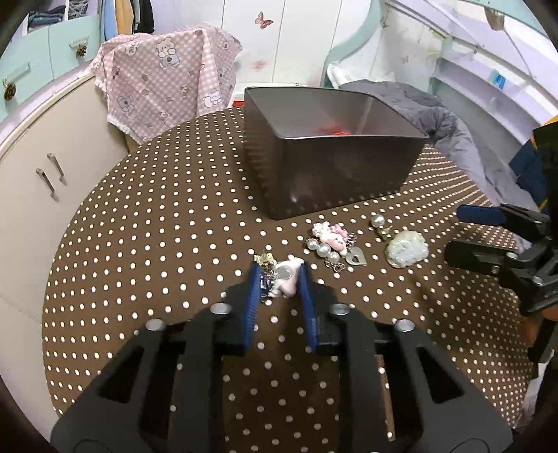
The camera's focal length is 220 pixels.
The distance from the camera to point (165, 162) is 187 millimetres.
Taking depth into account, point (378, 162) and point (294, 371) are 149 millimetres apart.
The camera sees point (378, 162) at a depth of 146 millimetres.
